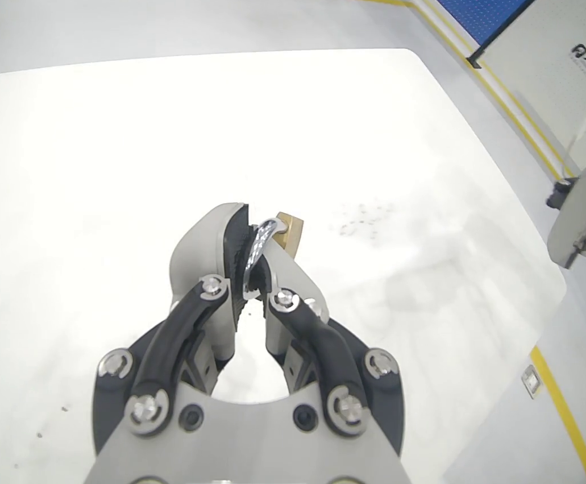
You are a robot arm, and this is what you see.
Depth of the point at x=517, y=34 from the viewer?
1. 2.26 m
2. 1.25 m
1
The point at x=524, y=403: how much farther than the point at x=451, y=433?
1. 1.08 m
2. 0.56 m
1
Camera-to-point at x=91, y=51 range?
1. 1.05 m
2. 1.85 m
1
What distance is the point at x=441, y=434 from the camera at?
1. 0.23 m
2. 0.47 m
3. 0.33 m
3
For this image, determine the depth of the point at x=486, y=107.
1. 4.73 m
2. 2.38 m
2
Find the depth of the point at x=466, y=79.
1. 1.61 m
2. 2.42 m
2
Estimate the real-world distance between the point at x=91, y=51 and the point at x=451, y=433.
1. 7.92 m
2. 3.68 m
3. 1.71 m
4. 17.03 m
3
